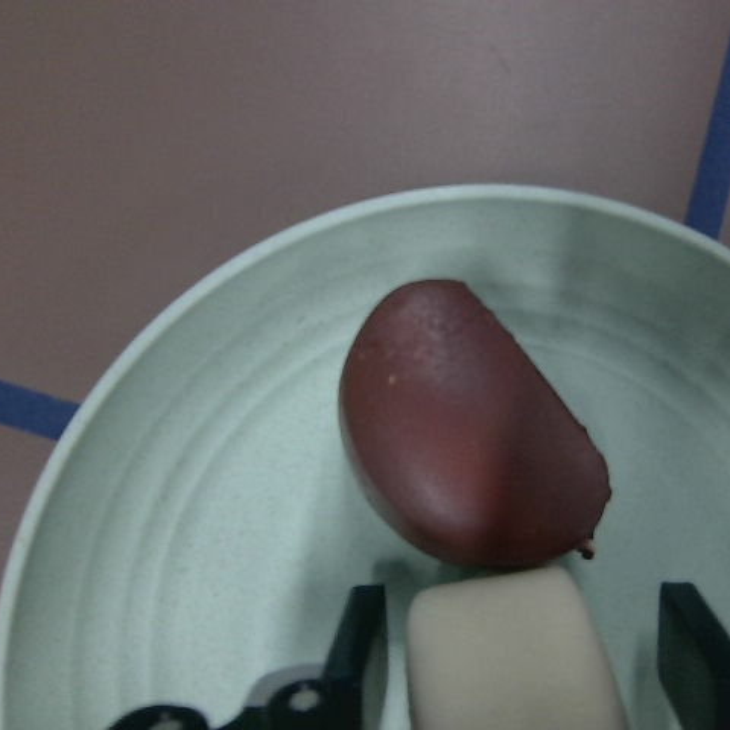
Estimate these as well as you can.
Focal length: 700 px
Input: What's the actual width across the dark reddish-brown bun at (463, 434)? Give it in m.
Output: The dark reddish-brown bun at (463, 434): about 0.058 meters.
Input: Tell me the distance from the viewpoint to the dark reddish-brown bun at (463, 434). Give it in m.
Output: The depth is 0.131 meters.
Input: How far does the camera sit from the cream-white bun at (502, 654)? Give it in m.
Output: Close to 0.118 meters.
